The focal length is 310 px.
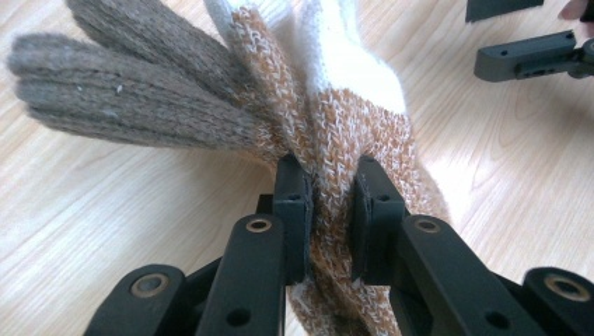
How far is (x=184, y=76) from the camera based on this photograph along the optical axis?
107 mm

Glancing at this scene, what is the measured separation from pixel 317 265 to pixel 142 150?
16.4 cm

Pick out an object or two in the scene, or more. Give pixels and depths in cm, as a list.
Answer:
- wooden table (105, 210): 19.6 cm

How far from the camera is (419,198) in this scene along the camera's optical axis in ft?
0.403

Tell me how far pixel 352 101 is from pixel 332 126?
0.011 metres

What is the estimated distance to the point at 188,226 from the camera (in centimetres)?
20.1

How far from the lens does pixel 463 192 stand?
231 millimetres

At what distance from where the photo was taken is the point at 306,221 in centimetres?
8.0

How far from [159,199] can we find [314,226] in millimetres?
146

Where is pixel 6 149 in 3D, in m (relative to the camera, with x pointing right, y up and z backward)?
(-0.189, 0.013, -0.196)

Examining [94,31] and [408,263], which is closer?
[408,263]

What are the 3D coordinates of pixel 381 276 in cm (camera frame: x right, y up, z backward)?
(2.3, -2.9, -8.2)

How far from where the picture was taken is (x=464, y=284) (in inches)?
2.11

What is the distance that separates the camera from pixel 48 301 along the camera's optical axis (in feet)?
0.597

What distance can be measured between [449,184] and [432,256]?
19.1cm

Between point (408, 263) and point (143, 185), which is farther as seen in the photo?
point (143, 185)

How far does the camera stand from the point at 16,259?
7.26 inches

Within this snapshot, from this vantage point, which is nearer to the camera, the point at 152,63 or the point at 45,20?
the point at 152,63
